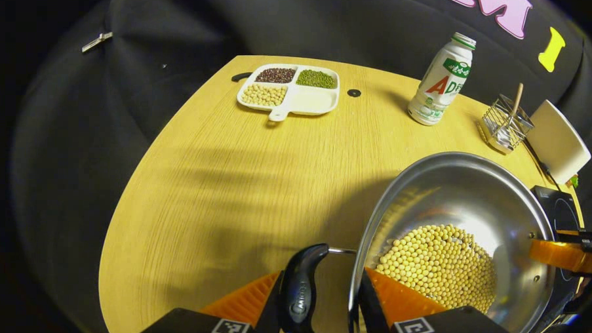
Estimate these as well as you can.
In this image, the depth of the spot at pixel [390, 321] is roughly 6.1 cm.
Depth-wise, of the spot at pixel [244, 58] and the spot at pixel [263, 214], the nearer is the spot at pixel [263, 214].
From the lens, the spot at pixel [339, 283] is about 15.7 cm away.
The estimated depth of the spot at pixel [465, 162] from the camera is 16.7 cm.
Seen from the camera, the spot at pixel [408, 174] lies at a depth of 15.6 cm.
The distance from the camera to the spot at pixel [193, 267] is 15.8 cm.
Between the spot at pixel [390, 321] and the spot at pixel [193, 267], the distance is 17.1 cm.
